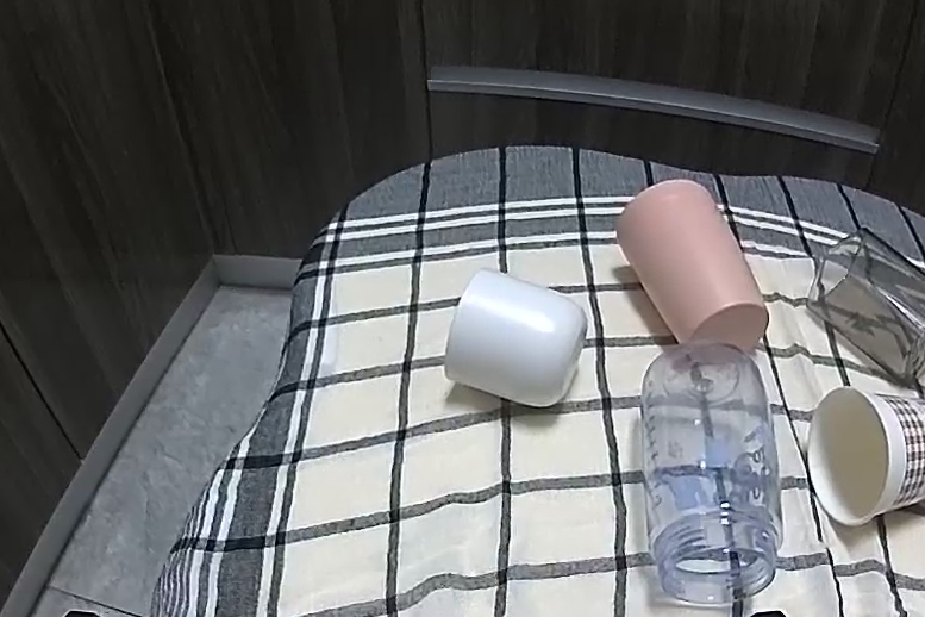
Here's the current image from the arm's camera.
Is the 3.9 centimeters opening of the gripper too small for the white cup at pixel x=512, y=338? Answer yes or no.
Answer: Yes.
To get to the pink cup at pixel x=689, y=278 in this view, which way must the plaid paper cup at pixel x=893, y=452 slide, left or right?
Answer: Left.
For the pink cup at pixel x=689, y=278 to end up at the white cup at pixel x=512, y=338, does it shift right or left?
Answer: Left.
With the plaid paper cup at pixel x=893, y=452 as the fixed target, is the white cup at pixel x=512, y=338 moved down or up in the image?
Answer: Down.
